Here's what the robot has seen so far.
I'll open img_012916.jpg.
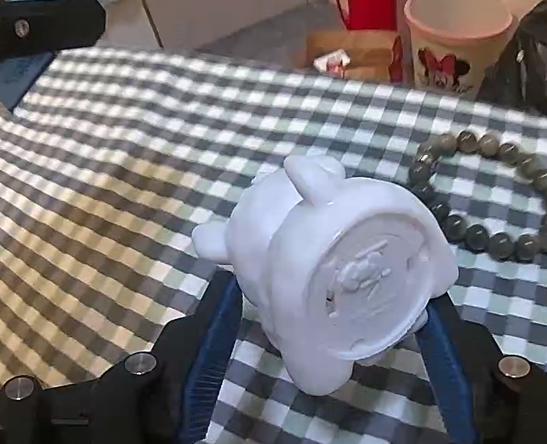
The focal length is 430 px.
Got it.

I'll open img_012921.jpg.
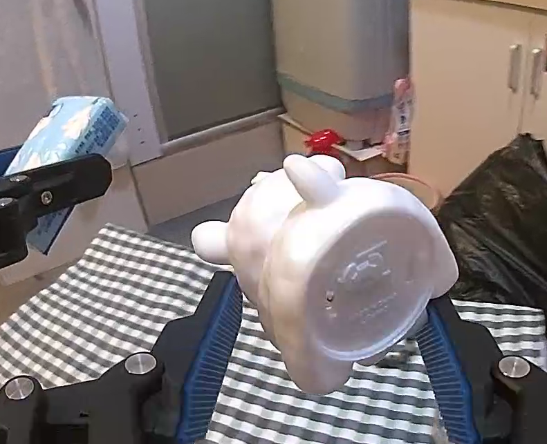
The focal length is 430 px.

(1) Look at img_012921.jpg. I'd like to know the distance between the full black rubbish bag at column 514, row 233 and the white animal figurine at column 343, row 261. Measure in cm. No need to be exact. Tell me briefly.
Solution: That's roughly 81 cm.
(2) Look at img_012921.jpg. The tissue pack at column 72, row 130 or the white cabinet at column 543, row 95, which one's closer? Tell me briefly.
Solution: the tissue pack
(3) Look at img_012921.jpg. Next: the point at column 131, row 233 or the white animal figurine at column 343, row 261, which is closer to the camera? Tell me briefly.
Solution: That's the white animal figurine at column 343, row 261.
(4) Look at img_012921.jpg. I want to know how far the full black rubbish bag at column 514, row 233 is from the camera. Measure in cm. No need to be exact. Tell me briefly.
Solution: Around 75 cm.
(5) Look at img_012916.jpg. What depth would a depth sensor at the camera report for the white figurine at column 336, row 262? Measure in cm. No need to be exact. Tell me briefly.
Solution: The white figurine at column 336, row 262 sits about 9 cm away.
